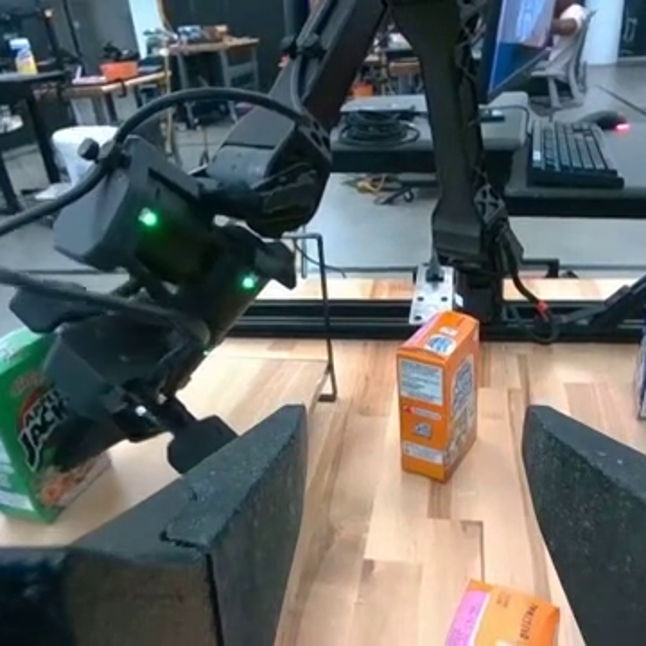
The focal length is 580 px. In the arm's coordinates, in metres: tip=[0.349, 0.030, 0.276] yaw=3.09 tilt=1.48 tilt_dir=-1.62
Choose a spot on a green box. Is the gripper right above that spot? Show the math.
Green box: pixel (11, 422)
Where the gripper would land: below the picture
Offset right in the picture ≈ -0.253 m
Offset up in the picture ≈ 0.230 m
Picture right, in the arm's axes = (cos(yaw), sin(yaw)) = (cos(3.09), sin(3.09)) = (-0.999, 0.052)
Picture up, in the arm's axes = (-sin(yaw), cos(yaw)) = (-0.052, -0.999)
Move = offset right * picture right + offset up * picture up = -0.253 * (-0.999, 0.052) + 0.230 * (-0.052, -0.999) = (0.241, -0.243) m
New position = tip + move = (0.349, 0.030) + (0.241, -0.243) = (0.590, -0.213) m
Distance to move = sqrt(0.241^2 + (-0.243)^2) = 0.342 m
Lined up (within 0.02 m)? 0.342 >= 0.02, so no
